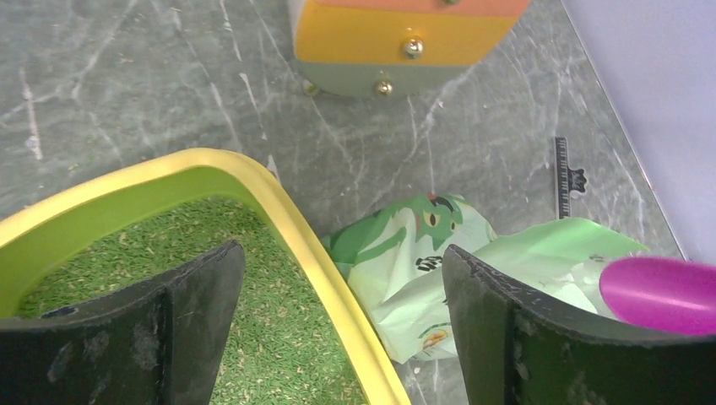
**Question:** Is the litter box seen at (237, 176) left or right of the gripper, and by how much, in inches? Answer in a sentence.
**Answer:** It's 3.3 inches left.

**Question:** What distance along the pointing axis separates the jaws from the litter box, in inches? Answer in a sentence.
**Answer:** That'd be 4.1 inches.

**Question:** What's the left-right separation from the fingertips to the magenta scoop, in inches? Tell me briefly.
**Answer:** For the magenta scoop: 7.6 inches right.

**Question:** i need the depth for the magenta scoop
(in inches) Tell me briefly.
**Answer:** Around 8.8 inches.

